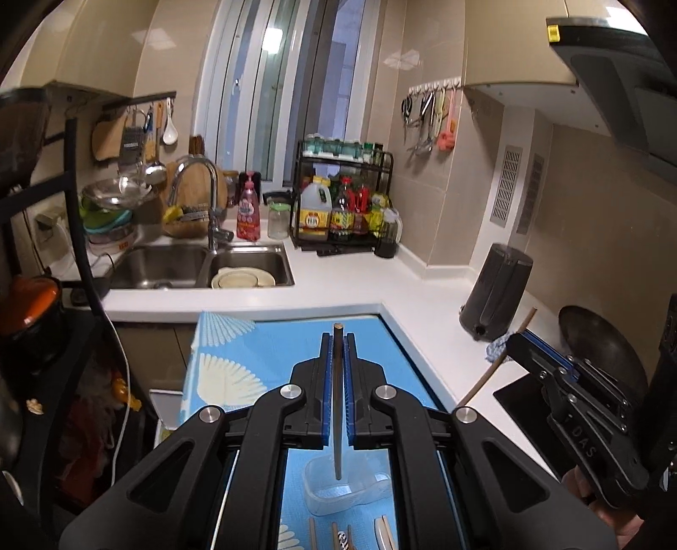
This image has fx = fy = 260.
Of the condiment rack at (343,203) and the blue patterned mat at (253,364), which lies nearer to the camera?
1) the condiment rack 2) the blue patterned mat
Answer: 2
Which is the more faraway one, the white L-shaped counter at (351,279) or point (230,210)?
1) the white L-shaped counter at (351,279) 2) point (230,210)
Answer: 2
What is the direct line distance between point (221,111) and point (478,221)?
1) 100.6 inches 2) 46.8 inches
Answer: 2
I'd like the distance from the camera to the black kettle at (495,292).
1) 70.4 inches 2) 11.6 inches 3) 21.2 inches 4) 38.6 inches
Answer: 3
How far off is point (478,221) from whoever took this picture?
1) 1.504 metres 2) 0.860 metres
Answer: 2
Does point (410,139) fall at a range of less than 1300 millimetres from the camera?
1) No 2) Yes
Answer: 2
